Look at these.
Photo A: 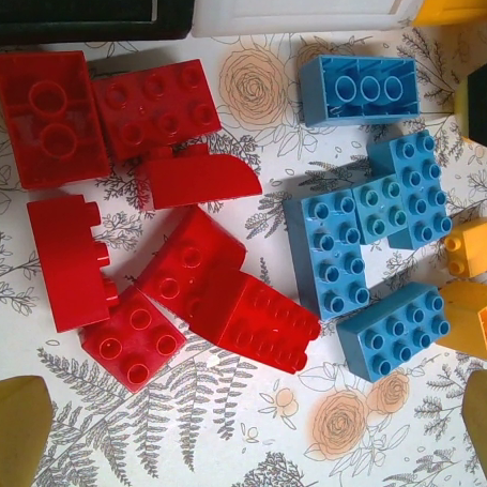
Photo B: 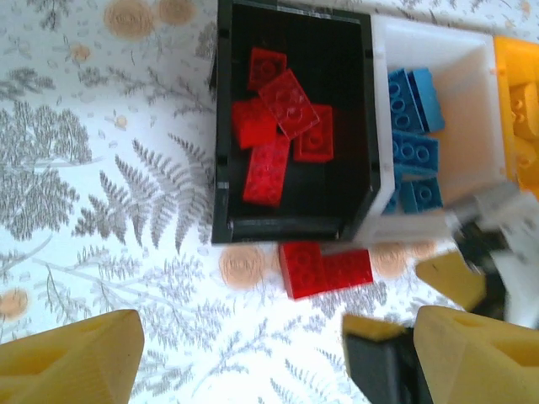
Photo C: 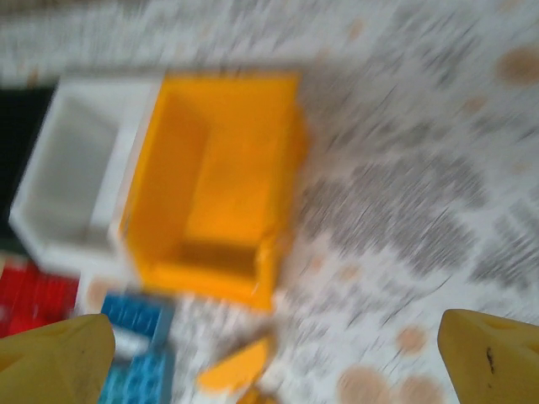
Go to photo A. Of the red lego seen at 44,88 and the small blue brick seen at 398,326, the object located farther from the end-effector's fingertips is the small blue brick.
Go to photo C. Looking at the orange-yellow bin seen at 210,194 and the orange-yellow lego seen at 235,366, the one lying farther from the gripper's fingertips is the orange-yellow bin.
